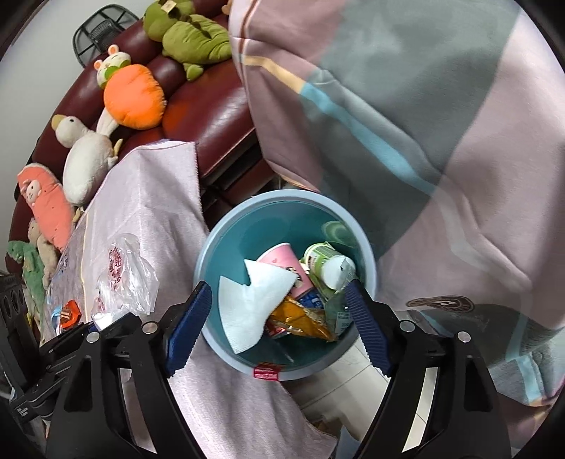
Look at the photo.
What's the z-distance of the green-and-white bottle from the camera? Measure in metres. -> Roughly 0.293 metres
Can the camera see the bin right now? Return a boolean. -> True
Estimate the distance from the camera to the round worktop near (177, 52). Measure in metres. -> Round worktop not visible
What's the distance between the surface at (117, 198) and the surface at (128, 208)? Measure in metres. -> Roughly 0.079 metres
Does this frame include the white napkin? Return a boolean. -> True
